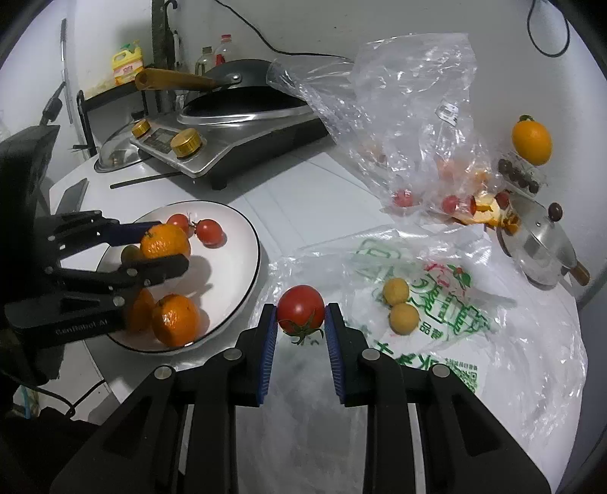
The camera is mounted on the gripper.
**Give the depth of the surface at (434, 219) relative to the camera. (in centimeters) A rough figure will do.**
Estimated at 29 centimeters.

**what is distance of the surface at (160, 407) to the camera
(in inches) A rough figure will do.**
2 inches or so.

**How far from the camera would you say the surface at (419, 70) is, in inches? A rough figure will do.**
Roughly 8 inches from the viewpoint.

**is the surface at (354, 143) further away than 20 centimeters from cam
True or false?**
True

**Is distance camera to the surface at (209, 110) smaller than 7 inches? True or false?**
False

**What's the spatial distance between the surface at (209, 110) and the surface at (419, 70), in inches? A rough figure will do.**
approx 13 inches

